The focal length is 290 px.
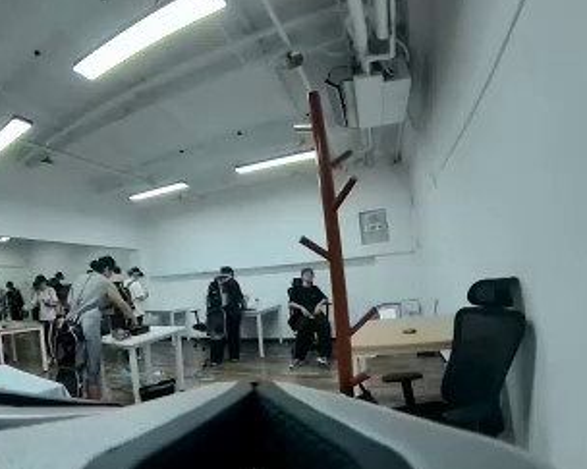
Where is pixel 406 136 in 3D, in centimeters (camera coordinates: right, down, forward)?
(172.6, -148.1, 420.7)

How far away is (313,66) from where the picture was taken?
2.911 meters

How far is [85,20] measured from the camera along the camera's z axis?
1.871 m

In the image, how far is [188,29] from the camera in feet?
7.363

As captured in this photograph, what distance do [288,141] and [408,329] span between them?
3.297 meters

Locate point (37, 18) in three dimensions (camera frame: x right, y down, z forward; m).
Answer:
(-2.218, -1.968, 1.651)

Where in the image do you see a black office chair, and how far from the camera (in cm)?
(481, 358), 132.9 cm

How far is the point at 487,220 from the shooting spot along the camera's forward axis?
1737 millimetres

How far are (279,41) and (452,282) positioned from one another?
9.591 feet

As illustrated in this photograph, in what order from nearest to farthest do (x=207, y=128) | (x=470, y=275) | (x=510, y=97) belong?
(x=510, y=97)
(x=470, y=275)
(x=207, y=128)

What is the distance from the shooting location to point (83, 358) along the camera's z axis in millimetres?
2054

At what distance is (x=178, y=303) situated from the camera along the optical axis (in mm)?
5441

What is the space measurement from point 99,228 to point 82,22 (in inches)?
153.45

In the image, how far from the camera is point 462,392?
1356mm

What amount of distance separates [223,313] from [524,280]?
351.6cm

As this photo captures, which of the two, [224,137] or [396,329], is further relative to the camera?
[224,137]

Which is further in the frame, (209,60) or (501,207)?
(209,60)

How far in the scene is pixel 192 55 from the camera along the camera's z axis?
252.6cm
